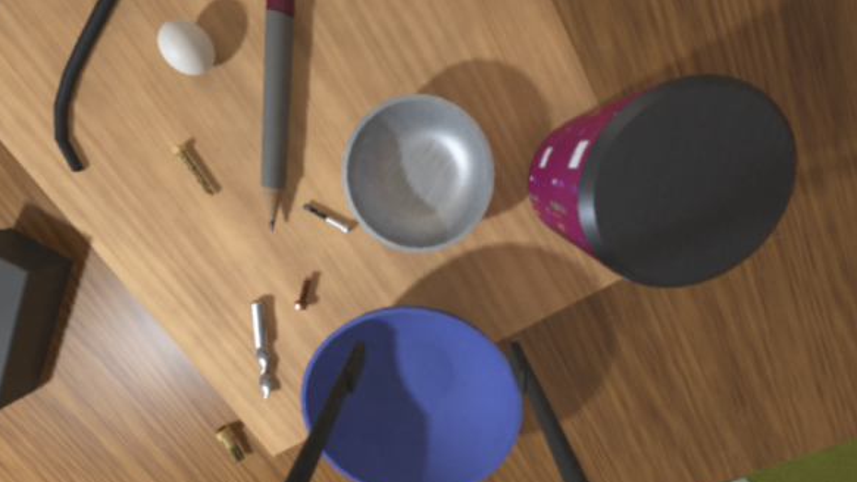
Vertical misalignment, gripper frame, to the marker: how much and which way?
124 mm up
How much do the fingers need to go left or right to get in line with the bolt seen at <191, 168>?
158 mm left
Compute the lateral displacement of the bowl seen at <418, 172> from the center of the fingertips.
12 mm left
Operator check: the marker left or right of TCP?
left
What is the fingertip distance to the bowl seen at <416, 403>?
approximately 131 mm
Find: distance between gripper tips and the can.
approximately 112 mm
Tell me the end-effector-frame translation to the bolt seen at <328, 218>.
72 mm left, then 51 mm up, then 92 mm forward
